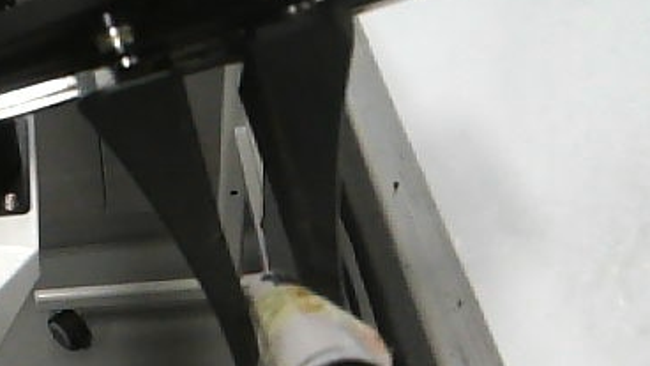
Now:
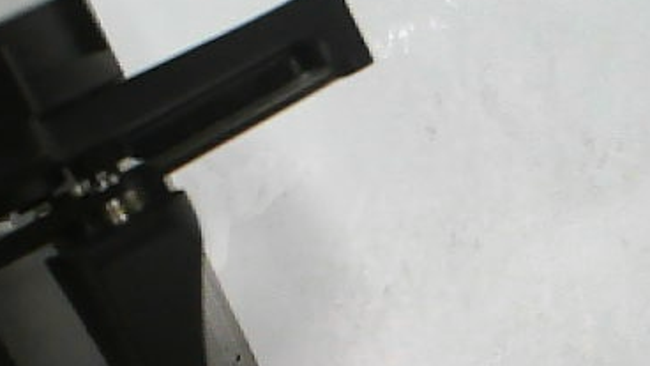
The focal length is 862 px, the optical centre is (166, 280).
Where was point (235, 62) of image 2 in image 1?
moved
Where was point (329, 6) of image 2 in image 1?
moved
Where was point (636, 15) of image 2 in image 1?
out of view
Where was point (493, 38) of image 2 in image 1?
out of view
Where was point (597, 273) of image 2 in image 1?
out of view
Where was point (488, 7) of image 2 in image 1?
out of view
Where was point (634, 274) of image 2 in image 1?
out of view
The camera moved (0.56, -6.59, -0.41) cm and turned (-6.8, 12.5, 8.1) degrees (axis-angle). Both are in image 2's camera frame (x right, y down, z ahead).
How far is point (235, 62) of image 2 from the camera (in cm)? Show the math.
Same point in image 1: it moved, so can't triangulate
Estimated depth: about 16.2 cm
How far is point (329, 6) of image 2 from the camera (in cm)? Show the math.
Same point in image 1: it moved, so can't triangulate
Estimated depth: about 17.4 cm
